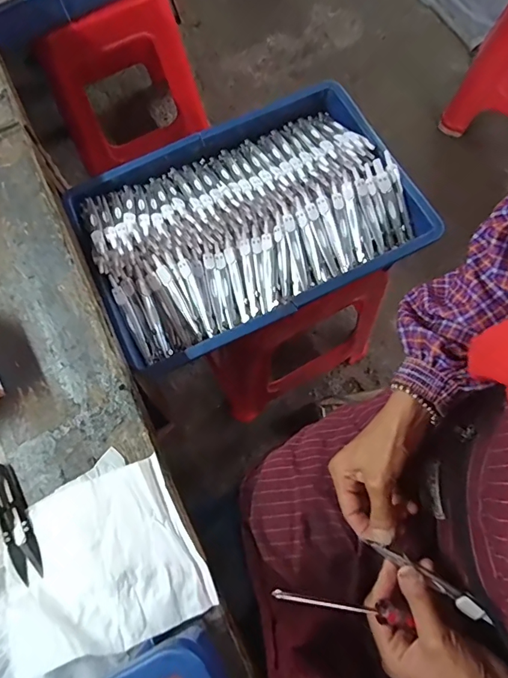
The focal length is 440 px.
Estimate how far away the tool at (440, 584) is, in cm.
36.2
